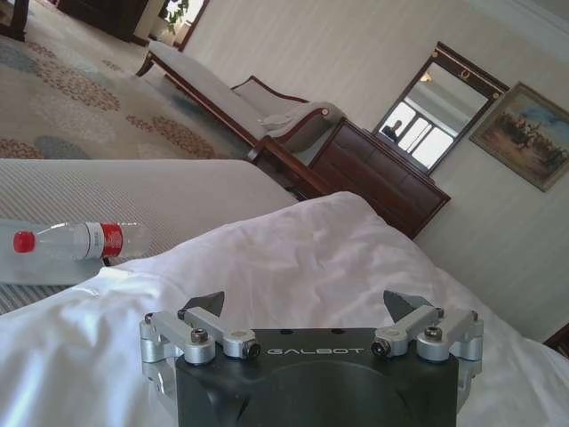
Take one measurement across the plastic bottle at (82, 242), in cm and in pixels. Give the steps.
Real size ≈ 5.9 cm
Edges: (82, 223), (82, 259)
Apparent size = 259 − 223 = 36 px
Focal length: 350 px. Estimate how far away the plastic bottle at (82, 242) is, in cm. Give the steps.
Distance from the camera = focal length × real size / apparent size = 350 × 5.9 / 36 = 57.4 cm
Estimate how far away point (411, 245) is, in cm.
148.6
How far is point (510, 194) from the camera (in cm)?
313.6
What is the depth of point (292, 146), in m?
3.168
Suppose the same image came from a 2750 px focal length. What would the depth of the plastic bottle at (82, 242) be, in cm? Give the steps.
Distance from the camera = focal length × real size / apparent size = 2750 × 5.9 / 36 = 450.7 cm
